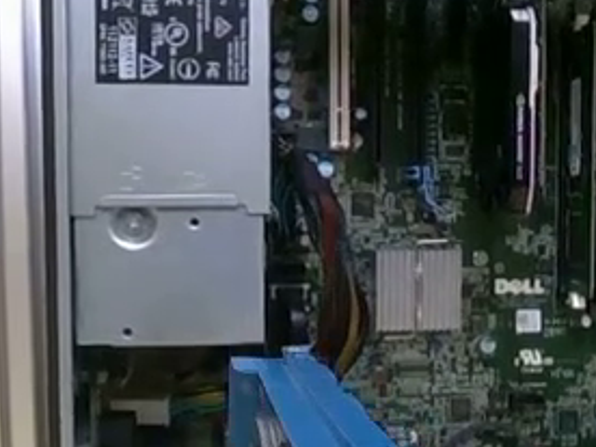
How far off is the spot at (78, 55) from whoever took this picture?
28.3 centimetres
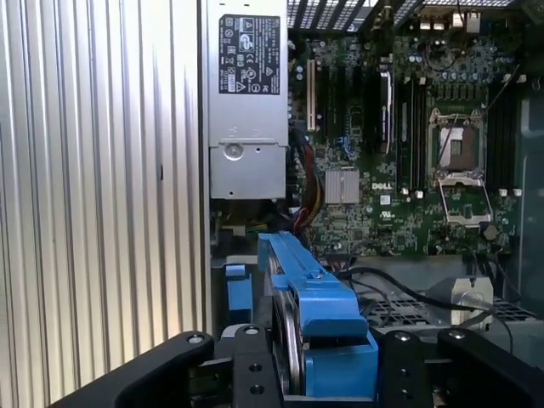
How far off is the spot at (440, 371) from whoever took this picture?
10.3 centimetres
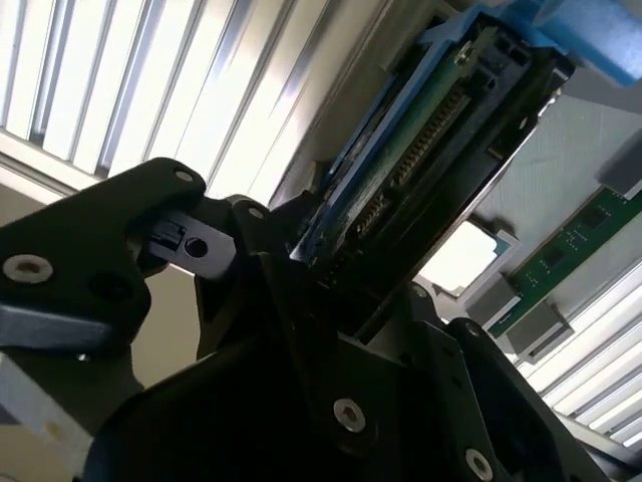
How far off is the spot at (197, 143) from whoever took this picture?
23.4 centimetres
